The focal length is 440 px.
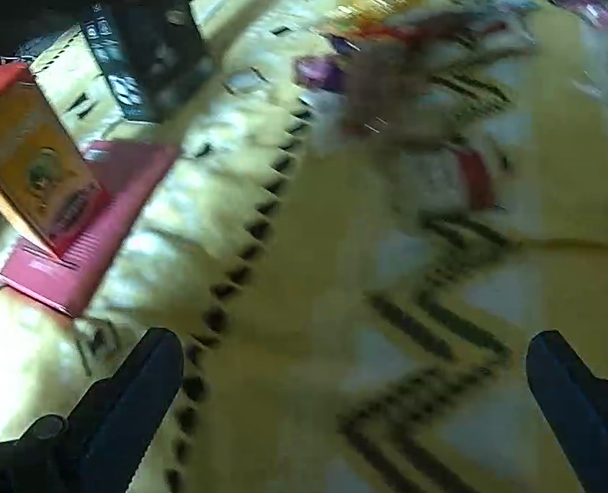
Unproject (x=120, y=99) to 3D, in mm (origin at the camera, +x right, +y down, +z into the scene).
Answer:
(-202, -153, 429)

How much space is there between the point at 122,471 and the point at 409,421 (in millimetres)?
128

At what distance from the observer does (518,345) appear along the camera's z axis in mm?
174

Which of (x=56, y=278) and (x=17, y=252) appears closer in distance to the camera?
(x=56, y=278)

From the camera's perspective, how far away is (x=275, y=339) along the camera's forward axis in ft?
0.754

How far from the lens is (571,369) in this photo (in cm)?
8.1

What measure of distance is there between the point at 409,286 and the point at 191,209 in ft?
0.599

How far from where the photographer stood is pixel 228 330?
246mm

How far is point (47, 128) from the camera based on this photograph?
280 mm

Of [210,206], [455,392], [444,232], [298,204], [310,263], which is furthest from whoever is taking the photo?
[210,206]

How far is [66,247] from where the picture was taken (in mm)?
324

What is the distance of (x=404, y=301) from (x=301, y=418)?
0.249 feet

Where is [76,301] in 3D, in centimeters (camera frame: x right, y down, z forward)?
(-17.3, 4.4, 30.0)

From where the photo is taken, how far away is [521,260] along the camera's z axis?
0.202 meters

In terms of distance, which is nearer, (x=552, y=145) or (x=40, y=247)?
(x=552, y=145)

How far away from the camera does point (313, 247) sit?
0.857 ft

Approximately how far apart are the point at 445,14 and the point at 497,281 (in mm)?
261
